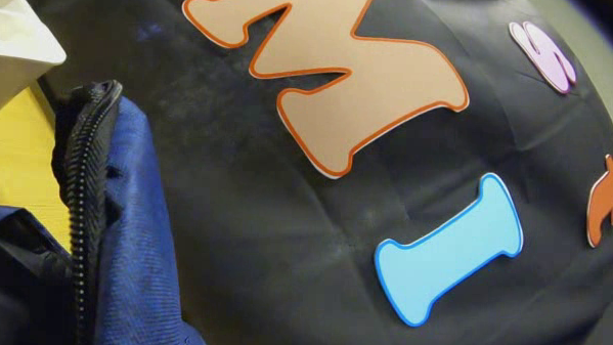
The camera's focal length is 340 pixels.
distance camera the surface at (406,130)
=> 48.4 centimeters
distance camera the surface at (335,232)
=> 47.2 centimeters
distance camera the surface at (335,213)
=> 47.3 centimeters
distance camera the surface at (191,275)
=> 45.6 centimeters
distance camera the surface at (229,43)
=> 44.7 centimeters
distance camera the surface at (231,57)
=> 45.6 centimeters
